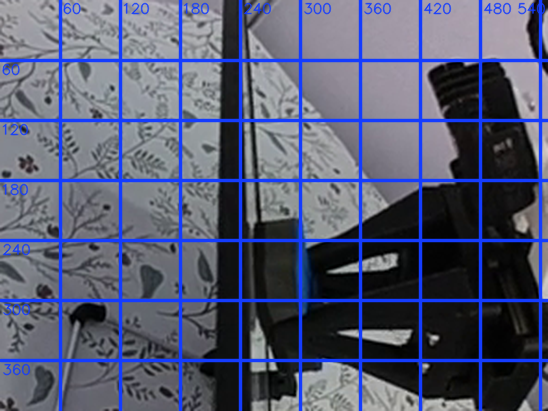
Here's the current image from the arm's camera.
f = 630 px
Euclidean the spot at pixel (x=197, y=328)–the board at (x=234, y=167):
33.1 cm
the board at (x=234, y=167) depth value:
13.9 cm
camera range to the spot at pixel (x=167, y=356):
41.5 cm
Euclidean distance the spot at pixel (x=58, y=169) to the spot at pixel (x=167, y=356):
16.4 cm
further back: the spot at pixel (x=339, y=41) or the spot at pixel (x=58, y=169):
The spot at pixel (x=339, y=41)
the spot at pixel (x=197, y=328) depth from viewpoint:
45.2 cm
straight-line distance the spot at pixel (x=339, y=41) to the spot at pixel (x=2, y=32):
51.3 cm
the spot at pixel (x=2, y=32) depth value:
51.3 cm
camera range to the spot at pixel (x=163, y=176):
53.8 cm
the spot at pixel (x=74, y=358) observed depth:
36.4 cm
